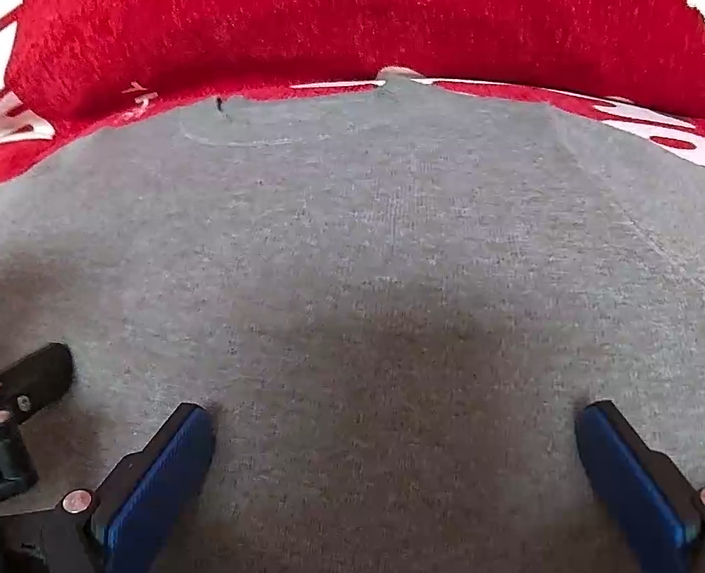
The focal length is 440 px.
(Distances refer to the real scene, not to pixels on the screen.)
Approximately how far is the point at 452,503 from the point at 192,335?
0.320 feet

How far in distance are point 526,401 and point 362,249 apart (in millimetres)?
80

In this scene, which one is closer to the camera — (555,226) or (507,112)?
(555,226)

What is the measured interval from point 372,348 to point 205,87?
0.334 m

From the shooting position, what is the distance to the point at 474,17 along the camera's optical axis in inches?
10.10

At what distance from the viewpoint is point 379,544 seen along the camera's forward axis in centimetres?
8.9

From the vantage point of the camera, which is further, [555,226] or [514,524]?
[555,226]

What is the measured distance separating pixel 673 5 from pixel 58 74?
552 millimetres

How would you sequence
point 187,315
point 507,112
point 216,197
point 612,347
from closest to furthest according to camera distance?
point 612,347
point 187,315
point 216,197
point 507,112

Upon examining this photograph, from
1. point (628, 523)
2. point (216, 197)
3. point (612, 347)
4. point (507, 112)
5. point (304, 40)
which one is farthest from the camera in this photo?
point (304, 40)

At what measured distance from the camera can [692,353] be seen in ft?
0.353

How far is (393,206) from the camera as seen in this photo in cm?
17.6

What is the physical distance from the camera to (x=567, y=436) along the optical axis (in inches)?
3.93

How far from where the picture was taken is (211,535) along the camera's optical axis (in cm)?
9.4

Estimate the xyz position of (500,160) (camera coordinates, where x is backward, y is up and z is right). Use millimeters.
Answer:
(-194, 61, 71)

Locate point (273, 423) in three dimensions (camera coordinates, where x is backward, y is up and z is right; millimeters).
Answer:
(-114, -38, -22)

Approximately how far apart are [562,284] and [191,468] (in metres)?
0.127

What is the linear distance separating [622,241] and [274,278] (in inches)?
5.30

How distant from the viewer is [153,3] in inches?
10.81

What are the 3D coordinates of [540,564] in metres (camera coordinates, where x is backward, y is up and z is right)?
(-0.080, -0.066, 0.042)

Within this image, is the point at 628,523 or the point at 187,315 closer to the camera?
the point at 628,523

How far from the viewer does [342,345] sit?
130 millimetres

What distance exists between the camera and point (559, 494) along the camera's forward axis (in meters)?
0.090
